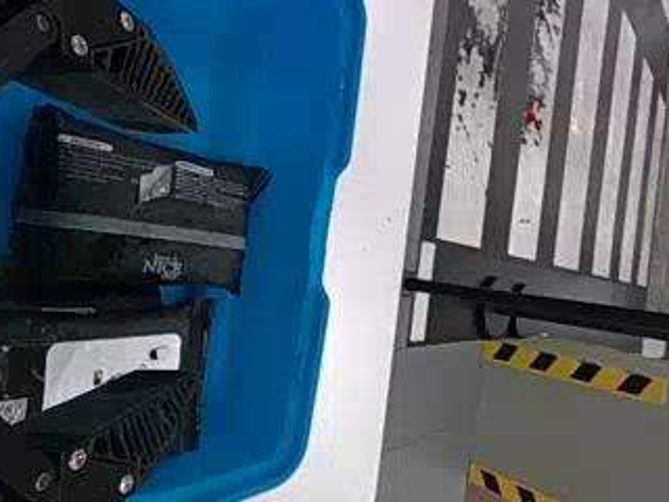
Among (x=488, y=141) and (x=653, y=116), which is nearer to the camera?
(x=488, y=141)

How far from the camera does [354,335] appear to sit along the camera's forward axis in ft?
1.411

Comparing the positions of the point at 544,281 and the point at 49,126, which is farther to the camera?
the point at 544,281

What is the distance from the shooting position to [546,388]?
2.063 meters

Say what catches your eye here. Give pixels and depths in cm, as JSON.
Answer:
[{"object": "printed package", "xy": [128, 193], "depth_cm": 24.1}]

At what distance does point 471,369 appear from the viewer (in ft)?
7.363

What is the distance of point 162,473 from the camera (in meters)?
0.252

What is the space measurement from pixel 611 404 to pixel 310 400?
206.3cm

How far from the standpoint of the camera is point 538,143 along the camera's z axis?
2.592 metres

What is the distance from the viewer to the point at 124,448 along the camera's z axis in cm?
12.4

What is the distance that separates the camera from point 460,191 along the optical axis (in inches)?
79.85

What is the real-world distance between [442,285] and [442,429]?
0.843m

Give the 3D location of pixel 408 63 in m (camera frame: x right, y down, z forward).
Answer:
(0.076, -0.190, 0.456)

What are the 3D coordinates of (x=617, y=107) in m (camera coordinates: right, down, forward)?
(2.368, -1.199, 3.644)

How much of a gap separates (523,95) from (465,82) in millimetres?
633

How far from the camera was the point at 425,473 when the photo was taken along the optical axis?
2.016m

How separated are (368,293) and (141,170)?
0.252 meters

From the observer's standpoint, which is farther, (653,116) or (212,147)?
(653,116)
